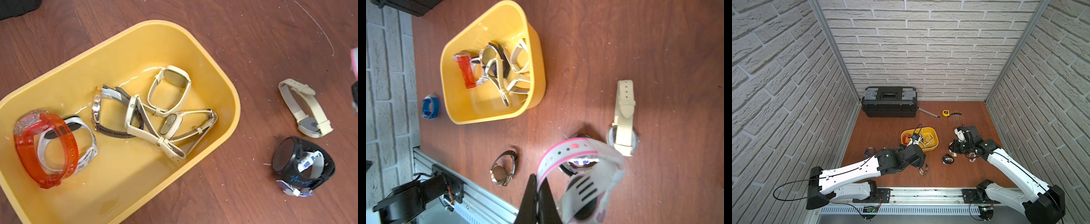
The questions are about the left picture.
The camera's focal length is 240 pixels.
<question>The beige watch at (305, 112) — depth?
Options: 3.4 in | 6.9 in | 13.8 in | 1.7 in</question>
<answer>13.8 in</answer>
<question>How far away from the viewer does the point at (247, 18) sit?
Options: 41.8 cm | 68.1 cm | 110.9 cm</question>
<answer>41.8 cm</answer>
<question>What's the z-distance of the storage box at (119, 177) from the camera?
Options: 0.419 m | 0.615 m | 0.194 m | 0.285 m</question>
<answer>0.285 m</answer>
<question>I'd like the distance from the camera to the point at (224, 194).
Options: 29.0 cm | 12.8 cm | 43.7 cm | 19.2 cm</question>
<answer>29.0 cm</answer>
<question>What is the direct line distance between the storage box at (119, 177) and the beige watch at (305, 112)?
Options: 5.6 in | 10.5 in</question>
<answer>10.5 in</answer>
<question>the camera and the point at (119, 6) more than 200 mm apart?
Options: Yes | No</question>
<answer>Yes</answer>
